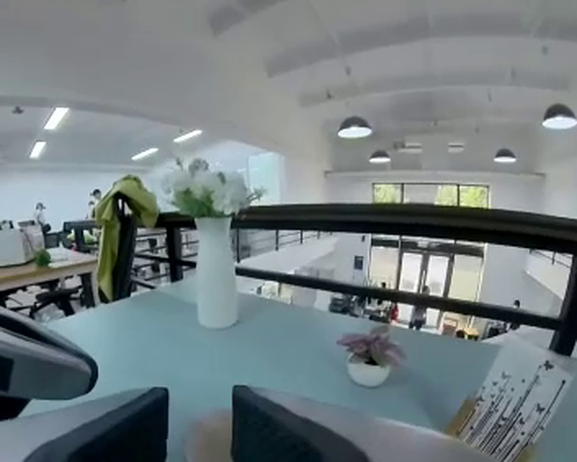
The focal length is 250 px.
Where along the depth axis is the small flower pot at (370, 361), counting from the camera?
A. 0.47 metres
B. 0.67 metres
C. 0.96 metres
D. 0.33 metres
D.
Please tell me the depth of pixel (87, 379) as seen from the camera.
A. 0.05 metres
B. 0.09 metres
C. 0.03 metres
B.
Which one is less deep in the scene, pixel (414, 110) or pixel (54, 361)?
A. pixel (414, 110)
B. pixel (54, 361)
B.
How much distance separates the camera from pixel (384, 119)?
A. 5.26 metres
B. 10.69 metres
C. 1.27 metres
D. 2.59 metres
A.
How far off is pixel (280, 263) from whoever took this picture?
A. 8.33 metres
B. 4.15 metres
B.
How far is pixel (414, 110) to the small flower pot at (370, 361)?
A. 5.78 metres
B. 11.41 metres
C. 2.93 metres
A.
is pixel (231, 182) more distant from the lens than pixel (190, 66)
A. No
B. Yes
A.
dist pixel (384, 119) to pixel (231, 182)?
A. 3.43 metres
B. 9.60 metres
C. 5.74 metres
C.
